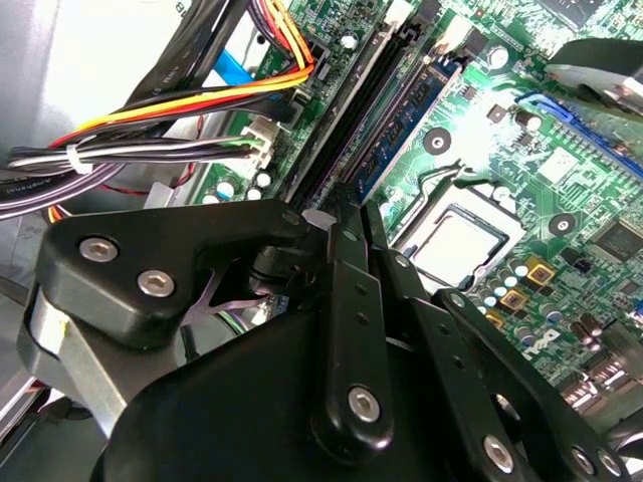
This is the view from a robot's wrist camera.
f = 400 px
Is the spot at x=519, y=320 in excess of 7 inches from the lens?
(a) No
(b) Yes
(b) Yes
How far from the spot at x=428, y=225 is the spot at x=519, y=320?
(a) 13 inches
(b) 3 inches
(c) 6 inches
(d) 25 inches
(b) 3 inches
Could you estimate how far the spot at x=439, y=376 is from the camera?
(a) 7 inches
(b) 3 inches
(b) 3 inches
